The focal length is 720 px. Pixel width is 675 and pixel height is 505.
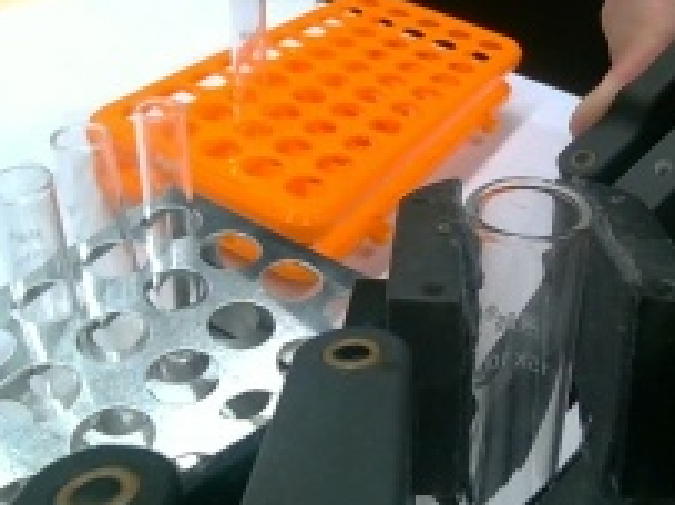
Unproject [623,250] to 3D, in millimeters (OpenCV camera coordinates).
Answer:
(34, 0, 82)

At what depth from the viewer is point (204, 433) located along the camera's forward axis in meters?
0.182

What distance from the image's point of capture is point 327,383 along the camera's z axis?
0.071 m

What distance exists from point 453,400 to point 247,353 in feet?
0.413

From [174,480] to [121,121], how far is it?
0.291 metres

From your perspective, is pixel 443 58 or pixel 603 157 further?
pixel 443 58

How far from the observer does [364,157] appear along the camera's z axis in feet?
1.076

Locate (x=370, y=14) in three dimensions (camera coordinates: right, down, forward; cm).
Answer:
(2.2, -15.2, 45.7)

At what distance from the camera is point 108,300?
0.704 ft

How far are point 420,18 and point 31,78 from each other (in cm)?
23.7

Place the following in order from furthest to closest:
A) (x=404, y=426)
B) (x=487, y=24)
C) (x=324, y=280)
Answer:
(x=487, y=24) > (x=324, y=280) > (x=404, y=426)

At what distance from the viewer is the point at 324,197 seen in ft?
0.990

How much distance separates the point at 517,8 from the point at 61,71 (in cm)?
81.4

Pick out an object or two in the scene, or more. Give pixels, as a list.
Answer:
- clear test tube [520,333]

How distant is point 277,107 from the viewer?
0.359 m

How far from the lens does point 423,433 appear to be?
86 mm

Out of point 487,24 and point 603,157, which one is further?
point 487,24

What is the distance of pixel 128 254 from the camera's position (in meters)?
0.229
